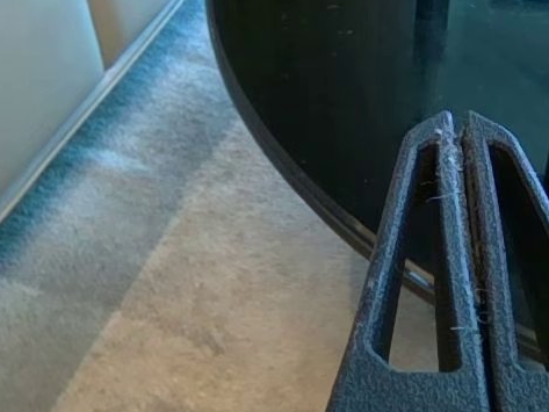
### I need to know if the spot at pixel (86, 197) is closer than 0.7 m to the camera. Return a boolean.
False

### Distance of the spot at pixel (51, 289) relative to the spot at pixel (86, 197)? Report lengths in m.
0.154 m

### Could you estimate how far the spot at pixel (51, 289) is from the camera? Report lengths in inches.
40.5 in

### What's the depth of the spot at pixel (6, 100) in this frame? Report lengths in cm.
88.8 cm

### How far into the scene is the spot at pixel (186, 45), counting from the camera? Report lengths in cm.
131.8 cm

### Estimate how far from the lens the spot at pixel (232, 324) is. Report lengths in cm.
95.9 cm

